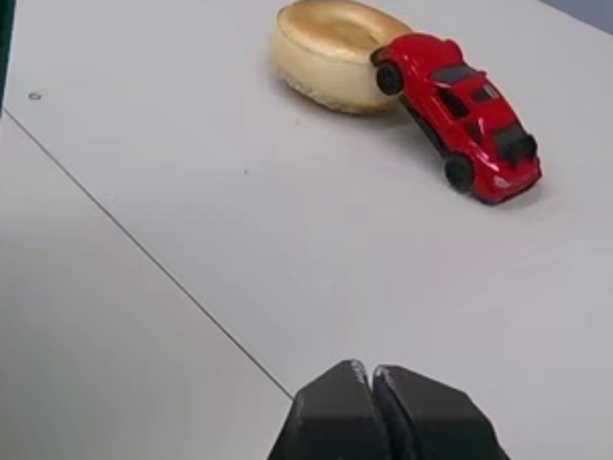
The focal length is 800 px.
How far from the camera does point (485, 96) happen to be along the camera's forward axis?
395 mm

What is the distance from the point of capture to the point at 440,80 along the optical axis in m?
0.39

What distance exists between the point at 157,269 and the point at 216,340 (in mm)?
48

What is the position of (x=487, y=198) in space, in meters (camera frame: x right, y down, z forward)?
(0.088, -0.015, 0.393)

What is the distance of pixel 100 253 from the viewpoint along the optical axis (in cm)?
33.0

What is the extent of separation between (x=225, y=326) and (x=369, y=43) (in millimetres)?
200

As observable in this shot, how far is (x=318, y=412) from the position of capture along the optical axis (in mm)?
76

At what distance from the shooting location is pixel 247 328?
307 millimetres

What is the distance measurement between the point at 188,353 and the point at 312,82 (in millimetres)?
193

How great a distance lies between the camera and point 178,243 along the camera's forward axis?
0.34 meters

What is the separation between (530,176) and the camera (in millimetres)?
394

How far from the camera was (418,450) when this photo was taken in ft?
0.23

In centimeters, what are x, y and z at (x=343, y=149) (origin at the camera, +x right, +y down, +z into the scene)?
(1.9, -4.1, 42.8)

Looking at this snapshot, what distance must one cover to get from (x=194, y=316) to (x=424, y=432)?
24.0 centimetres

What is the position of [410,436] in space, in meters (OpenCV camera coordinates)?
(0.010, 0.019, 0.073)

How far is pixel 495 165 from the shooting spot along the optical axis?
38.4 centimetres
